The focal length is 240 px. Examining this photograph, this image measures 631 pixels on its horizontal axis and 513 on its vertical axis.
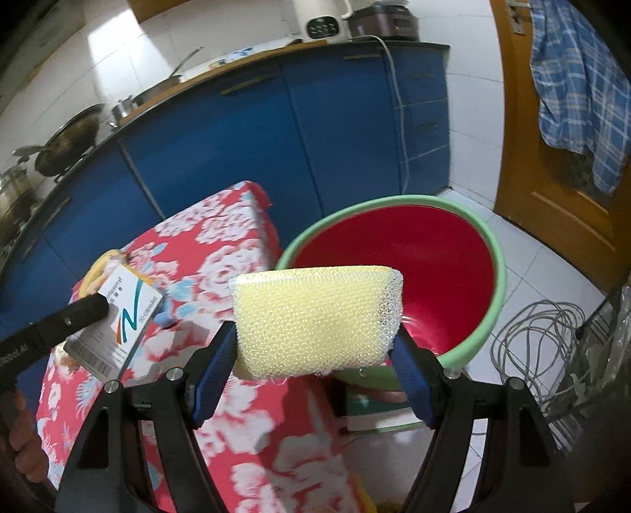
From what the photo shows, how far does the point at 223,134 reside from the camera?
54.2cm

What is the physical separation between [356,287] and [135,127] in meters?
0.650

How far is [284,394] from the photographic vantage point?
0.155 m

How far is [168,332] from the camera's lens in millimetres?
221

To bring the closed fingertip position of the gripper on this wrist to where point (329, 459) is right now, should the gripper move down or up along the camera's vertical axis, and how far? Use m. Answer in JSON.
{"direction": "down", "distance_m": 0.091}

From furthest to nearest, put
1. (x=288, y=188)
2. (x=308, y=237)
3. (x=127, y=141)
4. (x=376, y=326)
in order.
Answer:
(x=288, y=188), (x=127, y=141), (x=308, y=237), (x=376, y=326)

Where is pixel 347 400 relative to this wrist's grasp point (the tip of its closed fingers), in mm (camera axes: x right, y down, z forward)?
(57, 204, 239)

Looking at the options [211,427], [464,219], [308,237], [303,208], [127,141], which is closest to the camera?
[211,427]

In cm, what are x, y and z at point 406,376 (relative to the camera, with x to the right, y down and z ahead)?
(3.7, 4.6, 8.4)

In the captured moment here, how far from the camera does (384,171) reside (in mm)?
866

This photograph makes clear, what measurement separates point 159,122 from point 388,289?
64.2 cm

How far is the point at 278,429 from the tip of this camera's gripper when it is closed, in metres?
0.083

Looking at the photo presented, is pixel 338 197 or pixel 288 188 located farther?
pixel 338 197

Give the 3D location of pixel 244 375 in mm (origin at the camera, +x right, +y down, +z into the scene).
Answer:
(-34, 55, 105)

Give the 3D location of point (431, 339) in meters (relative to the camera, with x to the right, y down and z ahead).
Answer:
(0.207, 0.139, 0.378)

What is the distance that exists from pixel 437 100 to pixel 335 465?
46.83 inches

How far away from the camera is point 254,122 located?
56.3 cm

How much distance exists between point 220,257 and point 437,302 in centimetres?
34.4

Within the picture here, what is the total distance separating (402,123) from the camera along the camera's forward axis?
0.776 meters

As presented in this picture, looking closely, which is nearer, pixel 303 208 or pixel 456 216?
pixel 456 216

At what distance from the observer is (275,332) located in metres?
0.102

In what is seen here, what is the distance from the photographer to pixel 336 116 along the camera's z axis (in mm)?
658

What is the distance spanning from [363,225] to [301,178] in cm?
45.6

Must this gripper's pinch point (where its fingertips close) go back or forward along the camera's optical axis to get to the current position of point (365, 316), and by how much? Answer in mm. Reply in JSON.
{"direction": "back", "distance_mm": 27}

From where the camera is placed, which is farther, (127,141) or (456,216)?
(127,141)

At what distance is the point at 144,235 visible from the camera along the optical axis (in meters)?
0.433

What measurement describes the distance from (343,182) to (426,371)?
80.2cm
